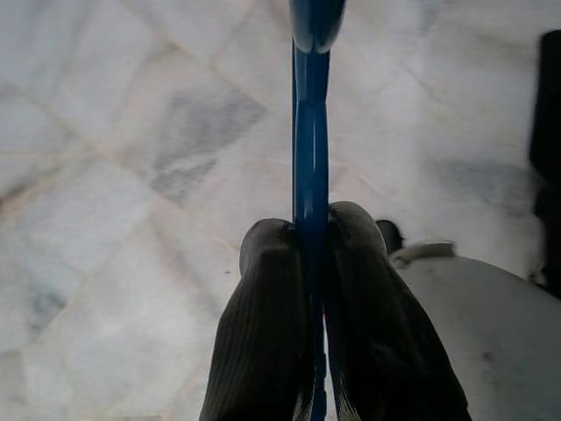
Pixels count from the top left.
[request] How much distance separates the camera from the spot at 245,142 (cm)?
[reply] 66.2 centimeters
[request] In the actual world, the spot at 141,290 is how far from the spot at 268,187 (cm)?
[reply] 32.4 centimeters
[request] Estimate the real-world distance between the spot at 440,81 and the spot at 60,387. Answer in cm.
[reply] 94.5 centimeters
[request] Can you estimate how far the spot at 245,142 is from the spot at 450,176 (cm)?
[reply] 36.7 centimeters
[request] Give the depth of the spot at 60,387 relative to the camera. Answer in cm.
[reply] 72.8 centimeters
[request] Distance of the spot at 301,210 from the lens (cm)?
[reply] 8.8 centimeters
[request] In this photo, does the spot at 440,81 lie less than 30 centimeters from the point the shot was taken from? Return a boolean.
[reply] false
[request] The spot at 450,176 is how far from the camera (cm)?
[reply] 61.5 centimeters
